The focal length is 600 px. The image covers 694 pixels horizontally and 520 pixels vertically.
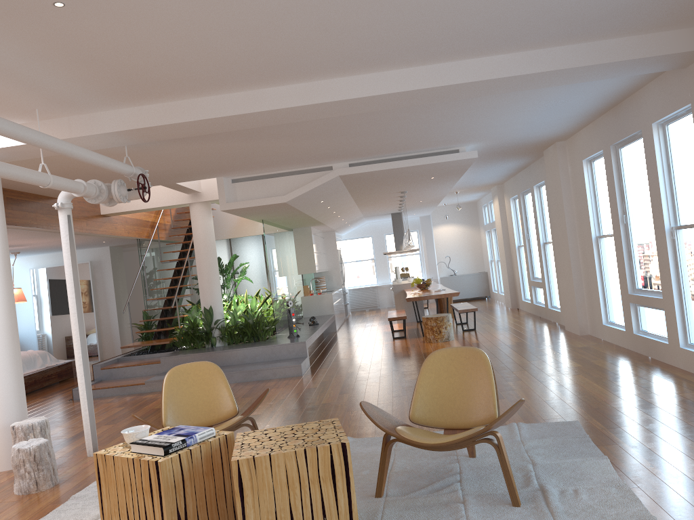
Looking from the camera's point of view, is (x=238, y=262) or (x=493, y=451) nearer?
(x=493, y=451)

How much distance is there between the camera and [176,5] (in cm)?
314

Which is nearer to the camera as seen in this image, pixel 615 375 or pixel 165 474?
pixel 165 474

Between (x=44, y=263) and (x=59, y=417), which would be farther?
(x=44, y=263)

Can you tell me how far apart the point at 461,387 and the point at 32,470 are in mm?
3083

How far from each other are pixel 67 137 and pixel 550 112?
470 centimetres

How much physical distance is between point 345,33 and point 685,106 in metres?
3.12

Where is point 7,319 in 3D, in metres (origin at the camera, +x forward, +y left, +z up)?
(5.04, 2.85, -0.50)

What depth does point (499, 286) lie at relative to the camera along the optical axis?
15073mm

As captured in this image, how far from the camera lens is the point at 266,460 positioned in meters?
2.76

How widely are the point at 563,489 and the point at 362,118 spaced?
370cm

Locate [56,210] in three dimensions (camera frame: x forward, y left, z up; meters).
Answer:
(7.98, 3.85, 0.65)

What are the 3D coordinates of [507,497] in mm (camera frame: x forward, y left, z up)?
(3214, -861, -1270)

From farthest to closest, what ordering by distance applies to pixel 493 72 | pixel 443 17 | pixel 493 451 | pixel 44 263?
pixel 44 263 > pixel 493 72 > pixel 493 451 > pixel 443 17

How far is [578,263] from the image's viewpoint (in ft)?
27.3

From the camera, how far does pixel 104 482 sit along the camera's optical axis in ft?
10.3

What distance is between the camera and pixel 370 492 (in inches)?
138

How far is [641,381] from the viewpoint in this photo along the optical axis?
5.37m

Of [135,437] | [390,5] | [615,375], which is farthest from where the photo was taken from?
[615,375]

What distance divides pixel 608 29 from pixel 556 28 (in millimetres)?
449

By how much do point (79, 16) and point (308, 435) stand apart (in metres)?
2.47

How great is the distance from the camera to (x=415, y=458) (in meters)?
4.03

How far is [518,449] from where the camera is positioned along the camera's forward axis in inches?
155
